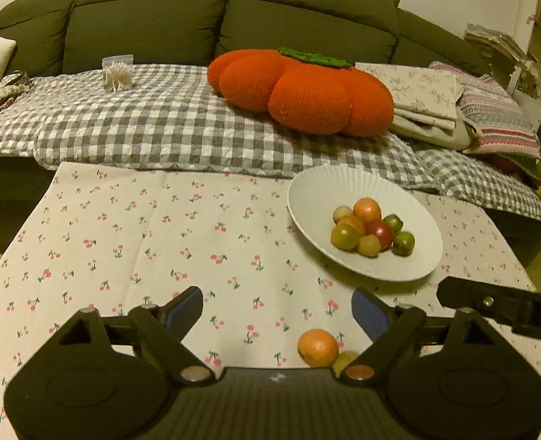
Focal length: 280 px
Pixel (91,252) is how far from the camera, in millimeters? 257 millimeters.
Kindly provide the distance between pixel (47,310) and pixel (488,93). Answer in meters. 1.042 meters.
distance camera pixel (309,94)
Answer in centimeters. 37.7 centimeters.
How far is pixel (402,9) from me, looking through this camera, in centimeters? 78.0 centimeters.
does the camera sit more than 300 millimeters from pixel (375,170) Yes.
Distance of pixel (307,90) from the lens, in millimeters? 377 millimeters.
